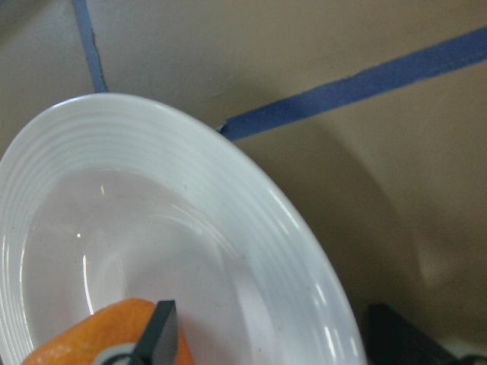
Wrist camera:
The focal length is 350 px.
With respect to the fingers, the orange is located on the left.
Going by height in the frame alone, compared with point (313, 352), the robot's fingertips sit higher.
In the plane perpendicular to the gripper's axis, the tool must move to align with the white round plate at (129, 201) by 0.066 m to the left and 0.048 m up.
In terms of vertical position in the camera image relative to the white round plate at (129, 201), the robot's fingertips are further down.
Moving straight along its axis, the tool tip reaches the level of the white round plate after 0.013 m.
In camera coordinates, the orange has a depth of 0.140 m.
